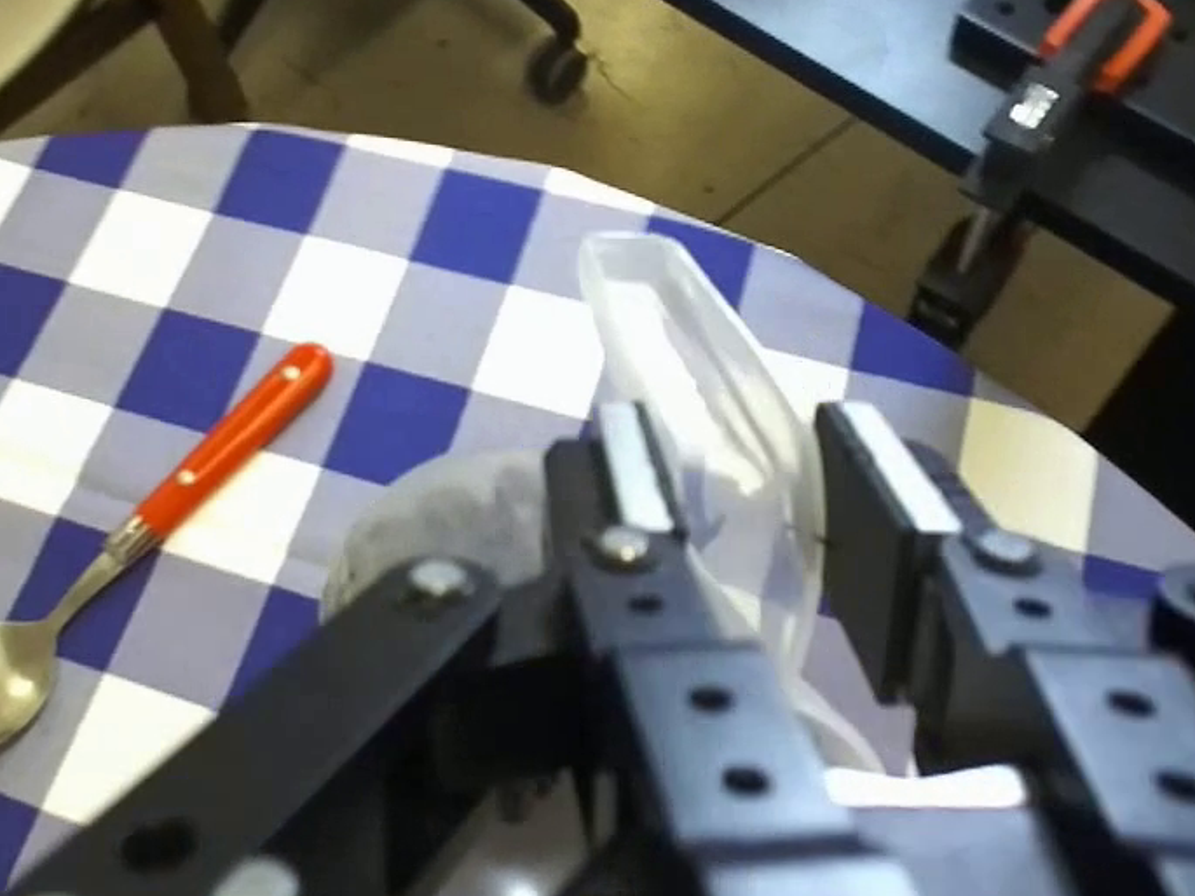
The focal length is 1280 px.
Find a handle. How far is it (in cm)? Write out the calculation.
Location: (290, 384)
Edges: (147, 526), (327, 350)
Span in pixels = √((327 − 147)² + (526 − 350)²) = 252 px
Physical span ≈ 8.7 cm
Depth = focal length × physical span / span in pixels = 1280 × 8.7 / 252 = 44.2 cm
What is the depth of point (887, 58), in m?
0.501
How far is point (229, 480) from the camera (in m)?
0.452
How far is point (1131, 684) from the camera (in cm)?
10.1
